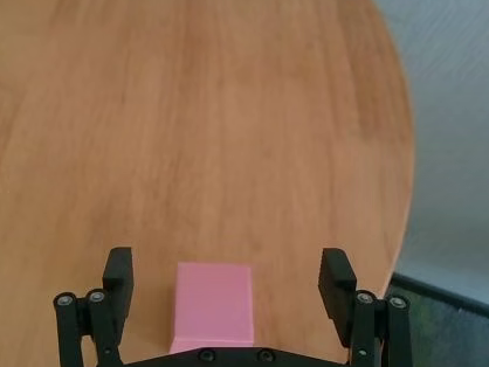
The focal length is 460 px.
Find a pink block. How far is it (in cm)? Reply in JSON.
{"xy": [213, 291], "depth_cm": 18.1}
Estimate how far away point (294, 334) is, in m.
0.204
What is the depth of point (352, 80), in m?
0.298
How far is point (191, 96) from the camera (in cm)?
27.6
